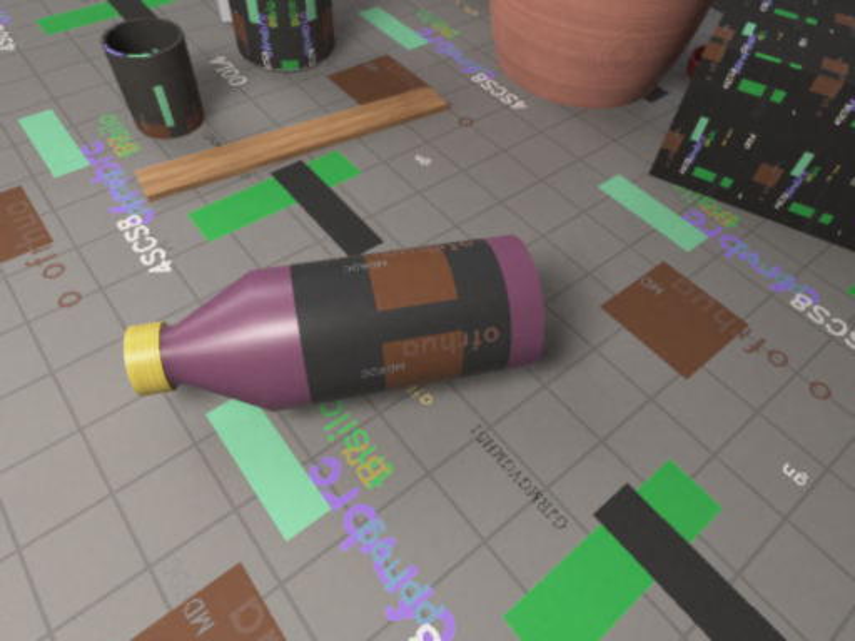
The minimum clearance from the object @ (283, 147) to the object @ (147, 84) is 2.7 cm.
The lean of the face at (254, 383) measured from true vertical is 18°.
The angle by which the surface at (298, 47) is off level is 90°.
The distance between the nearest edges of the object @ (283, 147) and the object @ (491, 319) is 12.2 cm.
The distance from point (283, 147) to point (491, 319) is 21.2 cm.
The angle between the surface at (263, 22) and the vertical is 0°.
